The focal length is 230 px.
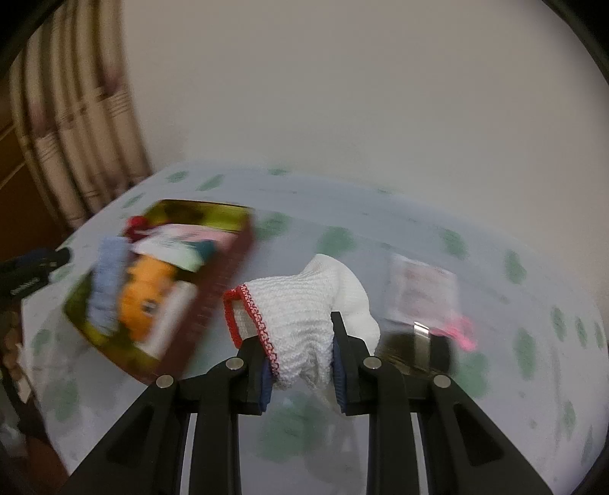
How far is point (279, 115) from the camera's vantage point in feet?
1.277

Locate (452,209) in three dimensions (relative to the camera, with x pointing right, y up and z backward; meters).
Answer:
(0.261, 0.085, -0.342)

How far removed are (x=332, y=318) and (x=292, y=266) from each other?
18.0 cm

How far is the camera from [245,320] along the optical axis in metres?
0.115

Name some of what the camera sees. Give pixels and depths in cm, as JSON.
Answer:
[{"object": "sock", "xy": [300, 304], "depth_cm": 10.3}, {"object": "small bag", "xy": [418, 289], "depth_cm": 25.3}]

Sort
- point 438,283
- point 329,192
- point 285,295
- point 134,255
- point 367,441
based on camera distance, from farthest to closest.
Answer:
1. point 329,192
2. point 438,283
3. point 134,255
4. point 367,441
5. point 285,295

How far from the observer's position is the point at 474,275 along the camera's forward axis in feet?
0.856

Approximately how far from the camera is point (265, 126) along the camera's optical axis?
1.373 ft

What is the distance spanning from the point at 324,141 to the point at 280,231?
0.195 m

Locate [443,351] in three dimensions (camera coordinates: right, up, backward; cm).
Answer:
(13.7, -9.0, -18.7)

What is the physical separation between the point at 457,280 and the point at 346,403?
0.888 feet

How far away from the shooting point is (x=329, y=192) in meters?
0.404

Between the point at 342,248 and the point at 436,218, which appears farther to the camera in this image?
the point at 436,218

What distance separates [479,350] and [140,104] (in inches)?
40.63

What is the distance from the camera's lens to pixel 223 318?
23.3 centimetres

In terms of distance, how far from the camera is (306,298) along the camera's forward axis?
107mm

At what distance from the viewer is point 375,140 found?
13.44 inches

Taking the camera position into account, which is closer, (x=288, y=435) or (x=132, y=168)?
(x=288, y=435)
